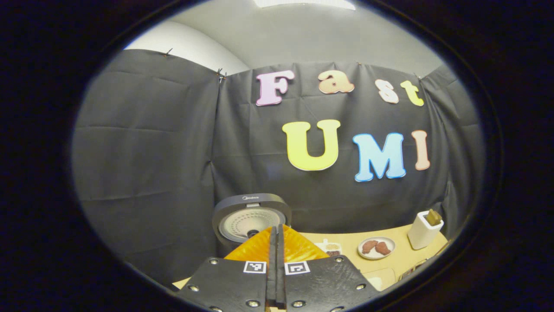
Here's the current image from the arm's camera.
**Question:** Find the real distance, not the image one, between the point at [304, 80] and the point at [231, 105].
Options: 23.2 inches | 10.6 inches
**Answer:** 23.2 inches

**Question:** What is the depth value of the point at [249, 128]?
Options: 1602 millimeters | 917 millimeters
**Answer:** 917 millimeters

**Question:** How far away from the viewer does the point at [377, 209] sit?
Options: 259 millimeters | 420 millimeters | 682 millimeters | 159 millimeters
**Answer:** 682 millimeters

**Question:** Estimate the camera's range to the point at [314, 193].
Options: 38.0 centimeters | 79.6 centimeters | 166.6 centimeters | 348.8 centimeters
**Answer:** 79.6 centimeters

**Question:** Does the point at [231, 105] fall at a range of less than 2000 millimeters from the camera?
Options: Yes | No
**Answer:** Yes

